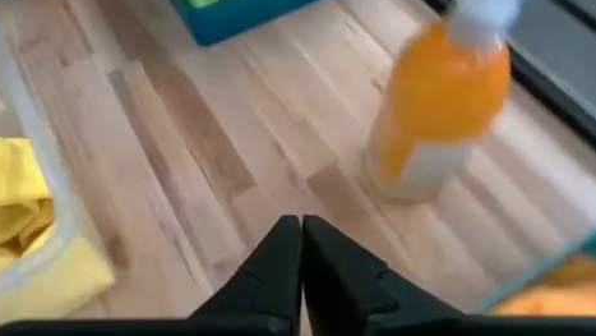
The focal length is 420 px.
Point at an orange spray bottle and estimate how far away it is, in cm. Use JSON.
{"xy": [449, 83], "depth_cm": 27.4}
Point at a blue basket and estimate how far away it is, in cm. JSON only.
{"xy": [216, 21], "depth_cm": 50.1}
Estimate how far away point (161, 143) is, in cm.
46.8
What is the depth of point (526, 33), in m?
1.68
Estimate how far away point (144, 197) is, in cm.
43.7
